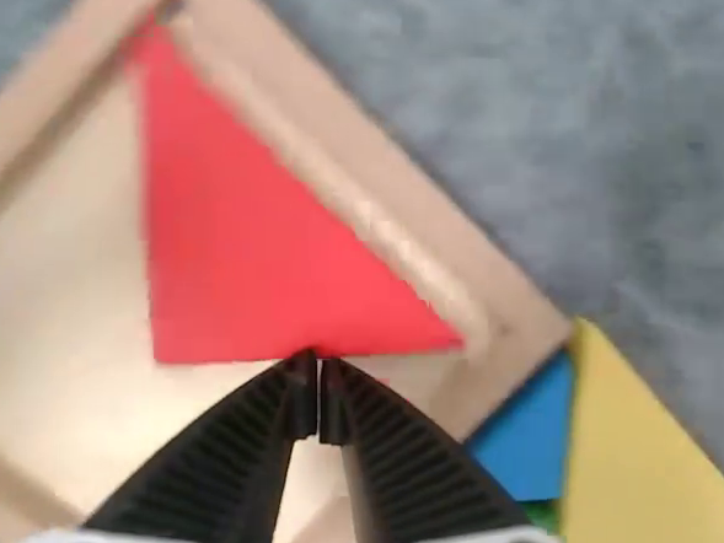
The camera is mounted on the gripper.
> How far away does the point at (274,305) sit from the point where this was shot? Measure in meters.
It's roughly 0.12 meters from the lens.
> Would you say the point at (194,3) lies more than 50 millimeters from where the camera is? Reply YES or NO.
YES
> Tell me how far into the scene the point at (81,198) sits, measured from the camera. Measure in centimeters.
I'd estimate 12 centimeters.
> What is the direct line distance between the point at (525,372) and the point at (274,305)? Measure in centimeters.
My estimate is 6 centimeters.
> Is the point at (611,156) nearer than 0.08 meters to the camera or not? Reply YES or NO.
NO
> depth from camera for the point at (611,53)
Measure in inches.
5 inches, roughly.
